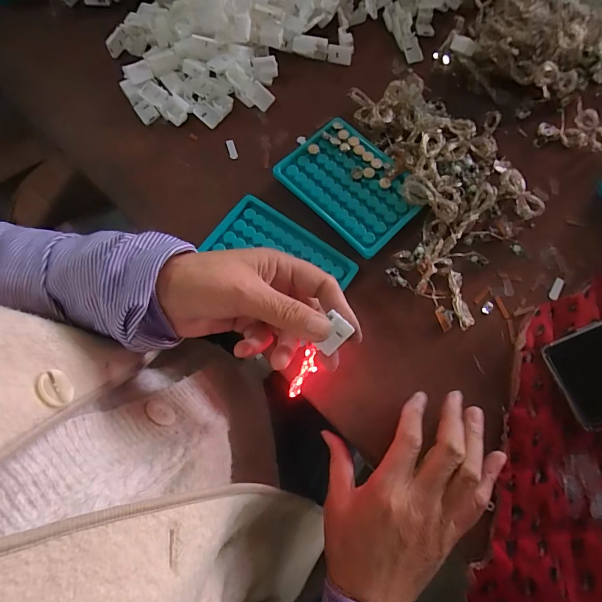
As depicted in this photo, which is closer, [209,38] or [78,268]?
[78,268]

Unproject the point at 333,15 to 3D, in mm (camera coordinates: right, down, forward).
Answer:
(39, -338, 447)

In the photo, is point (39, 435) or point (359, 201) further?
point (359, 201)

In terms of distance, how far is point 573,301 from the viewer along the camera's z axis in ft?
1.143

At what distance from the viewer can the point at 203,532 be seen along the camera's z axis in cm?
22.4

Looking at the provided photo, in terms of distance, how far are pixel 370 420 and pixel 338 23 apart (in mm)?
446

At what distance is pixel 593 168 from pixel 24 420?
54.2 centimetres

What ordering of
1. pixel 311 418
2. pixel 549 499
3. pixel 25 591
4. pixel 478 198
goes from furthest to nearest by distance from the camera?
pixel 311 418 > pixel 478 198 > pixel 549 499 > pixel 25 591

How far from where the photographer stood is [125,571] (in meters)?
0.180

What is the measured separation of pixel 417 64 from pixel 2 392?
502 mm

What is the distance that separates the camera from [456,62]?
0.410 metres

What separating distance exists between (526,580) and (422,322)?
0.206m

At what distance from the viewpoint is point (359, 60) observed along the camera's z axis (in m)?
0.446

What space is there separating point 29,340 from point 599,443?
42.8cm

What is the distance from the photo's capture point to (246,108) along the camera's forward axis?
1.361 ft

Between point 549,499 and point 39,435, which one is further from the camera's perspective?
point 549,499

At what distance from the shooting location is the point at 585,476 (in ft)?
1.006

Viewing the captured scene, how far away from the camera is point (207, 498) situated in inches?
9.29

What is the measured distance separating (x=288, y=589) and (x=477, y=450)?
0.273 meters

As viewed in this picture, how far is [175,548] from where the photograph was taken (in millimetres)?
207

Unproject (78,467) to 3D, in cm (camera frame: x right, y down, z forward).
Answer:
(-12.5, 9.4, 21.3)

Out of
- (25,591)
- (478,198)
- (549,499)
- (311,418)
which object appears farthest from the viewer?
(311,418)

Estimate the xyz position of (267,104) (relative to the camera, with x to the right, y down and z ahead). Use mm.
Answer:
(-36, -214, 411)
